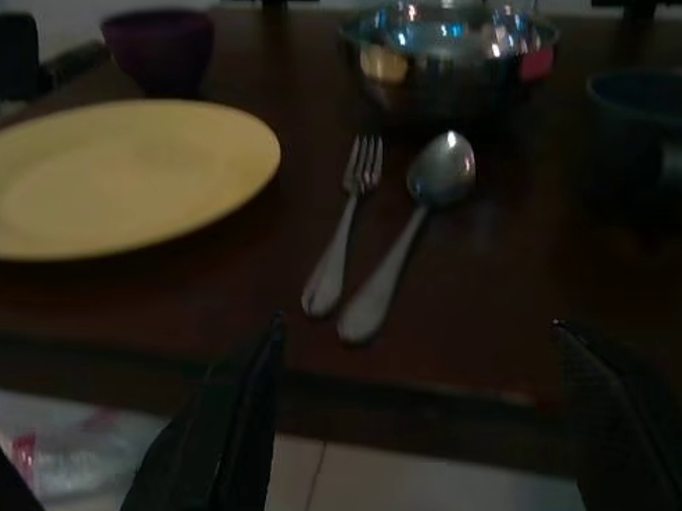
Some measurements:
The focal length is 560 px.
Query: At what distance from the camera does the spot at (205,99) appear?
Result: Depth: 0.509 meters.
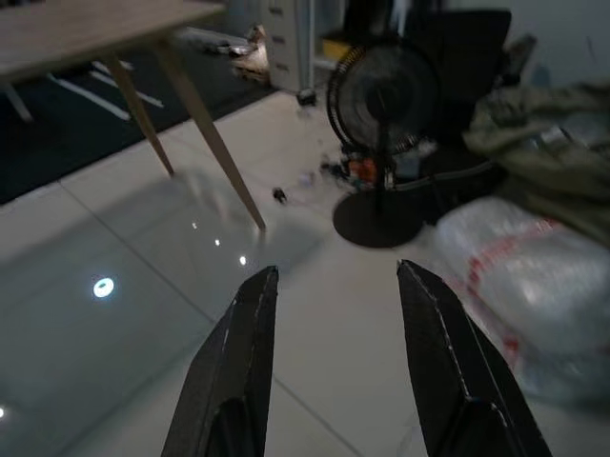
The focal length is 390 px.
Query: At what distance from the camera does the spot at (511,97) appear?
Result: Depth: 1.004 meters.
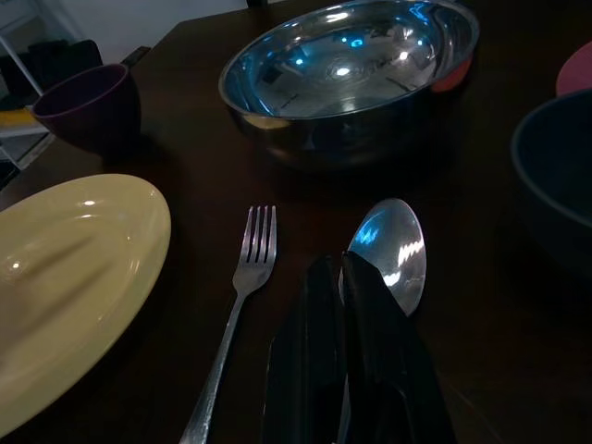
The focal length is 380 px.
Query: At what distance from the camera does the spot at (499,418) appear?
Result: Depth: 0.141 meters.
